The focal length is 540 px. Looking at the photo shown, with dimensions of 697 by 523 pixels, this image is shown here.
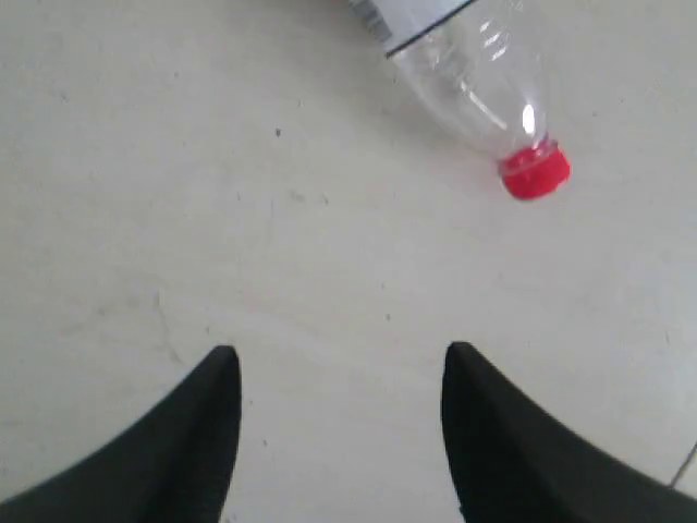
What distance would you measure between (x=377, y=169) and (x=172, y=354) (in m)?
0.155

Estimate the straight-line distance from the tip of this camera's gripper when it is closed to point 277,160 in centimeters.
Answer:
18.9

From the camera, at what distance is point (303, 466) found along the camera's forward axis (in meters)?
0.333

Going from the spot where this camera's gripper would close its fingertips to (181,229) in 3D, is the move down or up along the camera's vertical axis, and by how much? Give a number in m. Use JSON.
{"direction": "up", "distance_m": 0.039}

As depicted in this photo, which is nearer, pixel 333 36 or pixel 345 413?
pixel 333 36

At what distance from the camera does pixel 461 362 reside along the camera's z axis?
106 mm

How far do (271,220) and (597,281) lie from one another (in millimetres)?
202

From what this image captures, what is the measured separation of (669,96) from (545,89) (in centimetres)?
7.6

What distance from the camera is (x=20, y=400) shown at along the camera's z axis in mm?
297

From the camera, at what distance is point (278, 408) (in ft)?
1.054

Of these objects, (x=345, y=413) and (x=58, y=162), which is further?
(x=345, y=413)

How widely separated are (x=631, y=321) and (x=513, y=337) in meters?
0.078

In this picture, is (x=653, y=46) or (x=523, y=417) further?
(x=653, y=46)

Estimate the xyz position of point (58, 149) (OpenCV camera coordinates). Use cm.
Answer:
(-14.5, -4.5, 27.2)

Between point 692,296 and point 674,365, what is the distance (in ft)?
0.156

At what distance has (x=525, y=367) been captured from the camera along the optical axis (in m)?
0.340

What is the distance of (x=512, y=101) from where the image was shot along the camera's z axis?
29.9 cm

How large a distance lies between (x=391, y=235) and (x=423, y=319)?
56 mm

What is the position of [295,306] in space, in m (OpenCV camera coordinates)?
(-0.029, 0.039, 0.308)

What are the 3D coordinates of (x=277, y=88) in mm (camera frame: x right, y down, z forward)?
(-36, -79, 281)

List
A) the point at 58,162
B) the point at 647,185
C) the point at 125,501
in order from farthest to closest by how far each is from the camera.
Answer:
1. the point at 647,185
2. the point at 58,162
3. the point at 125,501

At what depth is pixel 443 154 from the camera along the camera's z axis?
30.0cm

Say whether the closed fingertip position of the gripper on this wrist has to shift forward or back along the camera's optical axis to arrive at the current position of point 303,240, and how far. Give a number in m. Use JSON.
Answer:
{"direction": "forward", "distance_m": 0.180}

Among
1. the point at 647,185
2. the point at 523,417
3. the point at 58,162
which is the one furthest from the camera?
the point at 647,185

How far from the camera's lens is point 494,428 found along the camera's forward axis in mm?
88

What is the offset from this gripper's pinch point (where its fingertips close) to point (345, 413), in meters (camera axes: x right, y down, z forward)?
(-0.002, 0.073, 0.209)

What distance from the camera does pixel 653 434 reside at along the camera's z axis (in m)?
0.367
